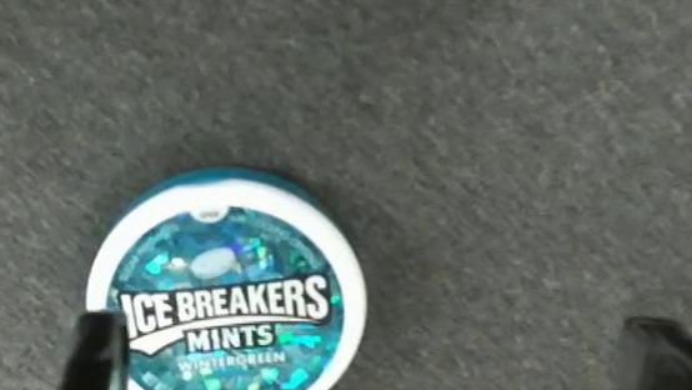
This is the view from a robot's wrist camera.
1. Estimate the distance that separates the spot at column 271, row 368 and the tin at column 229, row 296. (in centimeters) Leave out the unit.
2.6
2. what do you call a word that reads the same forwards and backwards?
It's called a palindrome.
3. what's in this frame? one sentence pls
A round Ice Breakers wintergreen mints container sits on a dark grey textured surface, with dark gripper fingertips at the bottom left and right edges.
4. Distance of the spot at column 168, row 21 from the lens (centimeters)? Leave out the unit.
23.9
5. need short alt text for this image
Mint container between gripper fingers
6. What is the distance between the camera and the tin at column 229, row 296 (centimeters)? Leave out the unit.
25.3
